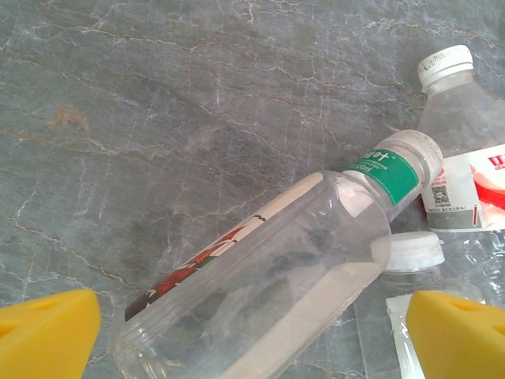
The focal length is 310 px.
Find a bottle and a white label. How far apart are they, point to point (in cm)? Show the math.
Bottle: pixel (463, 118), depth ≈ 19.5 cm
White label: pixel (463, 200), depth ≈ 19.3 cm
Difference in the image plane ≈ 5.2 cm
Depth difference = 19.5 - 19.3 = 0.2 cm
Total distance = √(difference in the image plane² + depth difference²) = √(5.2² + 0.2²) = 5.2 cm
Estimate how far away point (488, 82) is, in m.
0.27
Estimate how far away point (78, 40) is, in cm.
18.0
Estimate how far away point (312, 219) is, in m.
0.15
